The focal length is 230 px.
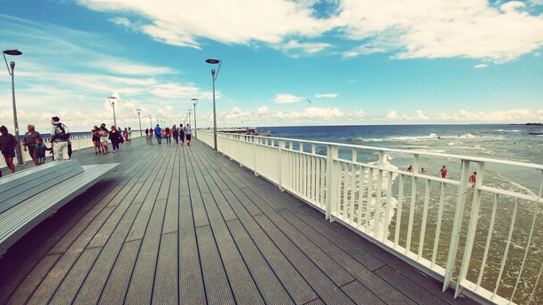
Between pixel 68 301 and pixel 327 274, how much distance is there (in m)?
2.23

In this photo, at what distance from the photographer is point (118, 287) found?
2.08m

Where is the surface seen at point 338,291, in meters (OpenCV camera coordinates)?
(0.58, 1.21, 2.03)

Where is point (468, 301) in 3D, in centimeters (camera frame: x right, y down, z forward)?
(165, 124, 194)

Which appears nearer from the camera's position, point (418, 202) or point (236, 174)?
point (236, 174)

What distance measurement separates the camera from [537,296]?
5.01m

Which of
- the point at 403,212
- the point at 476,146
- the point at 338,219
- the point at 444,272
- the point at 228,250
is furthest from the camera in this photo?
the point at 476,146

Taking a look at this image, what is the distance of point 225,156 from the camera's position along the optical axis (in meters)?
10.7

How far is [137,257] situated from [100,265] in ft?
1.06

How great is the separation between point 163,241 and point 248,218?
1.18 m

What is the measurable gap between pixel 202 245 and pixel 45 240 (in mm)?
1940

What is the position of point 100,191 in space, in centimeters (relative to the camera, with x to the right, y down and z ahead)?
(-368, 84, 505)

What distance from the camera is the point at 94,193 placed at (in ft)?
15.9

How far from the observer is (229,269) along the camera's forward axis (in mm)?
2330

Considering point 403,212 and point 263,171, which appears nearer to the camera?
point 263,171

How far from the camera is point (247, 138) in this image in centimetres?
729

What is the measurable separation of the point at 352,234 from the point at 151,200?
354cm

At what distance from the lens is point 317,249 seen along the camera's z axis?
8.76 feet

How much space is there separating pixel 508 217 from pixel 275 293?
1187cm

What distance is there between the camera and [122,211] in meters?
3.83

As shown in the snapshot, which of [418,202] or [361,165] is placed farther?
[418,202]

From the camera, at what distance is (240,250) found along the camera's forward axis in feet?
8.70

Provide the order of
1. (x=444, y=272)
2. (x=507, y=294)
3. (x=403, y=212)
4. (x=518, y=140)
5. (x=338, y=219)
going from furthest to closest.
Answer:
(x=518, y=140) > (x=403, y=212) > (x=507, y=294) > (x=338, y=219) > (x=444, y=272)
